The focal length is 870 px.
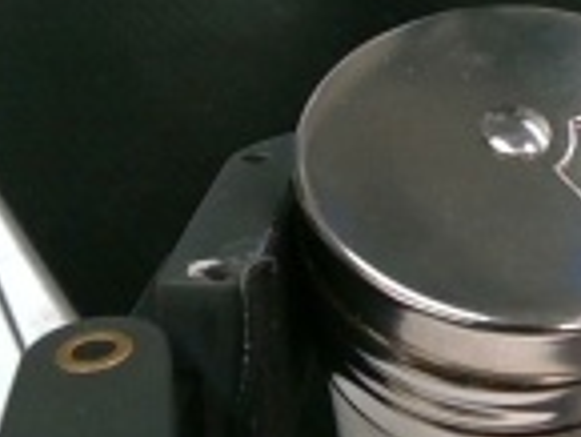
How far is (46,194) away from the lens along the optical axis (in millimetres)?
214

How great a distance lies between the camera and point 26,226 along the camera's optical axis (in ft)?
0.679

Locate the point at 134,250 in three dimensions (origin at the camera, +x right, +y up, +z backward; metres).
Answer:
(-0.033, -0.007, -0.199)

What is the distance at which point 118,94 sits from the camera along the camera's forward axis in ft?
0.781

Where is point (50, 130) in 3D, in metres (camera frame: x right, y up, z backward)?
(-0.060, 0.023, -0.229)

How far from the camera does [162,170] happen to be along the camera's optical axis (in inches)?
8.55

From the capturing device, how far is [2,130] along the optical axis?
0.754ft

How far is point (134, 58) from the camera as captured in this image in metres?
0.249

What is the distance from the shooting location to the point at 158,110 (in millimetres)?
232

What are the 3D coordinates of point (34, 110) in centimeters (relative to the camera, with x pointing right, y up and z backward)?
(-6.5, 2.8, -23.4)

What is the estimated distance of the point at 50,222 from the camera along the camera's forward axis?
0.678 ft

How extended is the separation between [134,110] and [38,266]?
2.02 inches

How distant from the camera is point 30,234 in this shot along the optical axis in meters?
0.206
